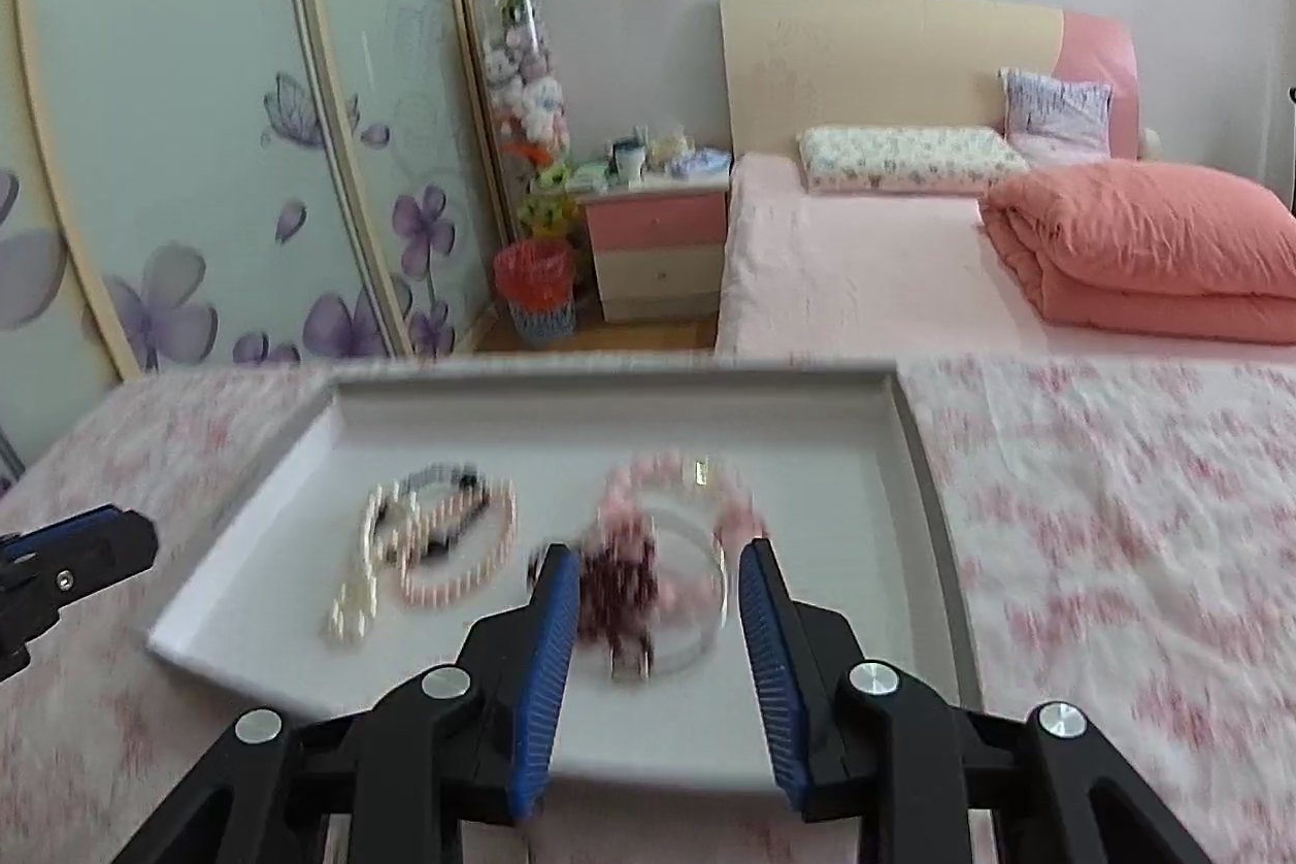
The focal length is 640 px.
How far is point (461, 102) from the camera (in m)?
1.904
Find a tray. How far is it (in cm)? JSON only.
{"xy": [824, 444], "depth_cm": 29.7}
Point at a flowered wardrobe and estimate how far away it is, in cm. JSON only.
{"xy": [159, 87], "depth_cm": 78.0}
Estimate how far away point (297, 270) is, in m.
1.245
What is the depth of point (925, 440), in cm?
24.3
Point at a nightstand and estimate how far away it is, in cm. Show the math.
Pixel: (658, 231)
Edge pixels: (653, 174), (659, 317)
Size in pixels = √((659 − 653)² + (317 − 174)²) = 143 px
True size ≈ 45.5 cm
Distance from the camera = focal length × true size ÷ size in pixels = 640 × 45.5 ÷ 143 = 203.6 cm
